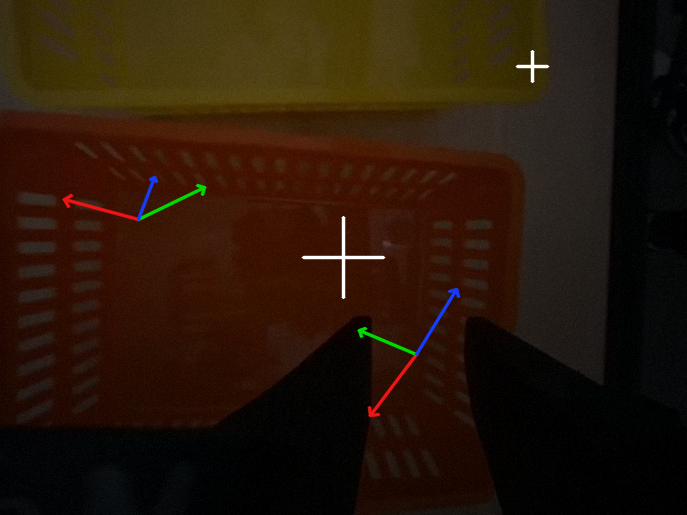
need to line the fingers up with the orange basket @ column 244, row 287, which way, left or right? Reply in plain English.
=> To reach the orange basket @ column 244, row 287, the hand has to go left.
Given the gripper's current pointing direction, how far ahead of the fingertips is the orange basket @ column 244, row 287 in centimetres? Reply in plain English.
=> The approach-axis offset between the TCP and the orange basket @ column 244, row 287 is 7.2 cm.
